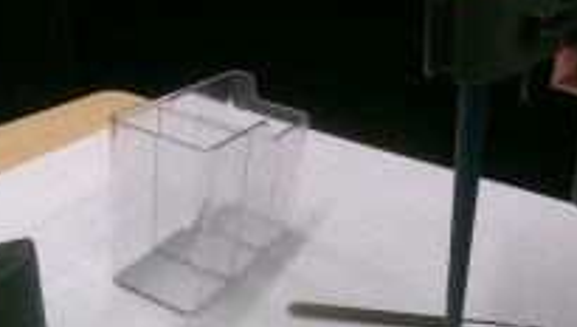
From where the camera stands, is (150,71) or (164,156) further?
(150,71)

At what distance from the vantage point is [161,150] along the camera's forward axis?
30.0 cm

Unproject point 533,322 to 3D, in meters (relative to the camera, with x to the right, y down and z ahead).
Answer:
(0.152, 0.099, 0.373)

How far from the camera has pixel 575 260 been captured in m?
0.45

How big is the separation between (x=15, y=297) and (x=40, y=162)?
0.42 meters

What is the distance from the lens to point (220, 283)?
35.1cm

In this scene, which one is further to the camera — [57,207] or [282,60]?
[282,60]

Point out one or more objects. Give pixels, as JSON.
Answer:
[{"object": "clear plastic box", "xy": [209, 190]}]

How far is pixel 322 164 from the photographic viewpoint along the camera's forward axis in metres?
0.54

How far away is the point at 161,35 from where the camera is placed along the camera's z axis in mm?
1220

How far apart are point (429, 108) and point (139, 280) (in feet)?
2.31

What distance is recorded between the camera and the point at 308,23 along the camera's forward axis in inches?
40.68

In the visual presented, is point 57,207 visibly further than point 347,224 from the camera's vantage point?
No

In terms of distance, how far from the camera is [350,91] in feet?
3.36

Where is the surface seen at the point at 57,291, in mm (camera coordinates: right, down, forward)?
(-129, 71, 333)

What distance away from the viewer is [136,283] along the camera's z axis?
340 millimetres

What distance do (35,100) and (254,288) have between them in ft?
3.85

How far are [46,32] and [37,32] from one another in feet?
0.06
